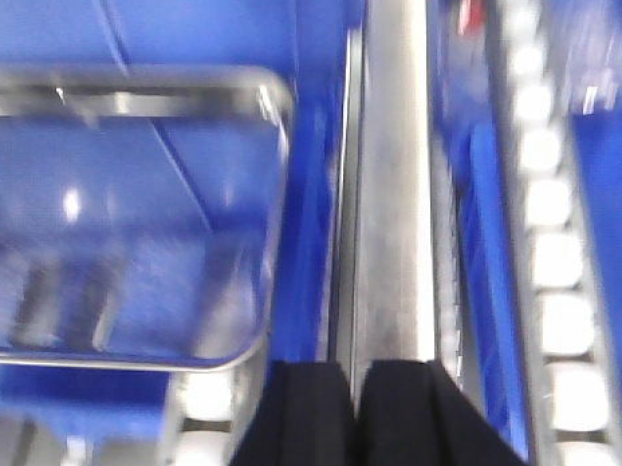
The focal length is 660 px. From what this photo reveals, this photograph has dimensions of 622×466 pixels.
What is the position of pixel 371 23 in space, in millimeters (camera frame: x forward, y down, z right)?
(352, -112, 33)

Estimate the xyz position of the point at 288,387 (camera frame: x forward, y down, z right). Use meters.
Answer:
(0.108, 0.025, -0.004)

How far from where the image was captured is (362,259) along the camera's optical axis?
287mm

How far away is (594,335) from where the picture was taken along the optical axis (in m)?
0.29

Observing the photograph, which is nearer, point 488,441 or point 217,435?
point 488,441

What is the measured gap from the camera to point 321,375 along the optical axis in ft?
0.36

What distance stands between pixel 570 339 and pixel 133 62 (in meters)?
0.28

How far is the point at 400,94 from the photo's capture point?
34.0cm

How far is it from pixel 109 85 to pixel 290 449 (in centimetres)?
31.2

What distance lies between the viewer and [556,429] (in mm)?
269

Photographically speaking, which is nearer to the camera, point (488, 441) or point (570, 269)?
point (488, 441)

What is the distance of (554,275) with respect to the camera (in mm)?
304

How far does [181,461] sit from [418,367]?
0.21m

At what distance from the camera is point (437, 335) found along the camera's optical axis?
265 millimetres

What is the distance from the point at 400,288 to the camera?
0.908ft

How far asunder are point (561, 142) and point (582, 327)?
111 millimetres

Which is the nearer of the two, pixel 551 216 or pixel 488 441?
pixel 488 441

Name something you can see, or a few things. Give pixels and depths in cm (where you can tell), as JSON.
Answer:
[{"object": "silver tray", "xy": [94, 214]}, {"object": "steel rail", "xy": [394, 196], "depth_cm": 30.6}]
